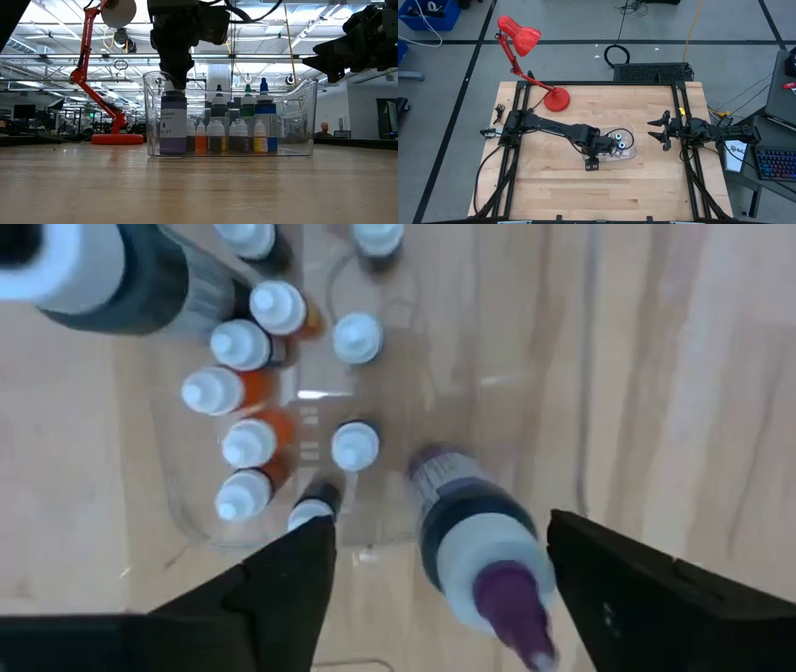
[request] The violet bottle located at (479, 554) sideways from the fingers: how far? A rough figure will do.
[reply] 1cm right
